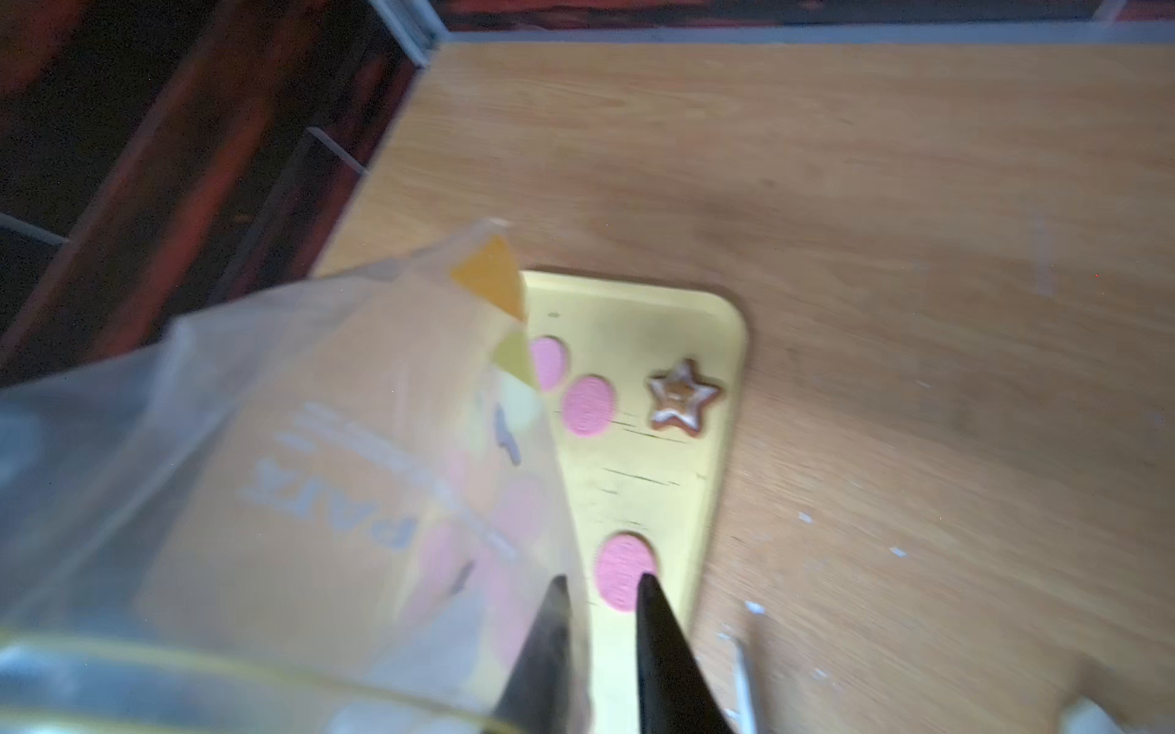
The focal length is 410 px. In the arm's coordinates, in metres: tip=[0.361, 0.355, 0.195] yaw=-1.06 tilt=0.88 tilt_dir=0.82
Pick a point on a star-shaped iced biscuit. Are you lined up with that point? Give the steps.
Star-shaped iced biscuit: at (683, 396)
Going straight down, the gripper lands at: (698, 557)
Gap right in the picture ~ -0.003 m
Gap up in the picture ~ 0.095 m
Picture right, in the arm's axes = (cos(yaw), sin(yaw)) = (cos(-1.06), sin(-1.06)) = (0.489, -0.872)
Picture up, in the arm's axes = (-sin(yaw), cos(yaw)) = (0.872, 0.489)
Move = gap right * picture right + gap up * picture up = -0.003 * (0.489, -0.872) + 0.095 * (0.872, 0.489) = (0.081, 0.049) m
Target = tip + move = (0.361, 0.355) + (0.081, 0.049) = (0.442, 0.404) m
Length of the move = sqrt(0.081**2 + 0.049**2) = 0.095 m
Lined up (within 0.02 m)? 0.095 >= 0.02, so no
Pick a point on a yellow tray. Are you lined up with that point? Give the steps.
Yellow tray: at (642, 478)
Going straight down, the gripper lands at: (698, 557)
Gap right in the picture ~ -0.034 m
Gap up in the picture ~ 0.045 m
Picture right, in the arm's axes = (cos(yaw), sin(yaw)) = (cos(-1.06), sin(-1.06)) = (0.489, -0.872)
Picture up, in the arm's axes = (-sin(yaw), cos(yaw)) = (0.872, 0.489)
Move = gap right * picture right + gap up * picture up = -0.034 * (0.489, -0.872) + 0.045 * (0.872, 0.489) = (0.023, 0.052) m
Target = tip + move = (0.361, 0.355) + (0.023, 0.052) = (0.384, 0.407) m
Length of the move = sqrt(0.023**2 + 0.052**2) = 0.057 m
Lined up (within 0.02 m)? 0.057 >= 0.02, so no
